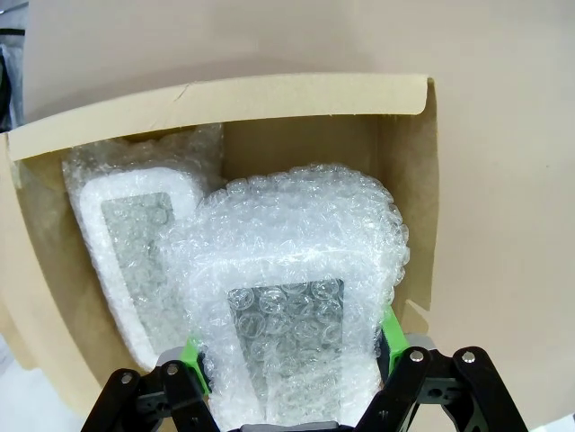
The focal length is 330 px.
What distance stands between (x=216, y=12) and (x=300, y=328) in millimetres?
174

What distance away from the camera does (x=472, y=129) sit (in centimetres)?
18.7

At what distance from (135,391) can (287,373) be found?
6.1cm

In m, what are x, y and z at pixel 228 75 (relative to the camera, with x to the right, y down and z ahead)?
(-0.036, -0.086, 0.177)

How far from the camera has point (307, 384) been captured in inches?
4.94

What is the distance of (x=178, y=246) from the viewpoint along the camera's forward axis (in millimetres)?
102

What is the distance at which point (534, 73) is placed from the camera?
0.167m

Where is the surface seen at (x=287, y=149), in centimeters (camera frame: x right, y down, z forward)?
(-0.1, -4.3, 19.5)

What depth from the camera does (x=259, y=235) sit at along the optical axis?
3.97 inches

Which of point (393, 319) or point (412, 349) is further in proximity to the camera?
point (393, 319)

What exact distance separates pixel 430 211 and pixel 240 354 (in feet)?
0.311

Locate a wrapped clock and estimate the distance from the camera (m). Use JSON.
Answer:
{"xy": [296, 288], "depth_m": 0.104}

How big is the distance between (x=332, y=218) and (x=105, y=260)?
0.131 metres

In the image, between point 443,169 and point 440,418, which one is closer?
point 443,169

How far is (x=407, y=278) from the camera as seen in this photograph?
0.500 ft

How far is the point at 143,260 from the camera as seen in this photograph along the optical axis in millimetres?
161

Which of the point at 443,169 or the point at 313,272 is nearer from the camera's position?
the point at 313,272

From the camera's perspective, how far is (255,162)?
0.198m
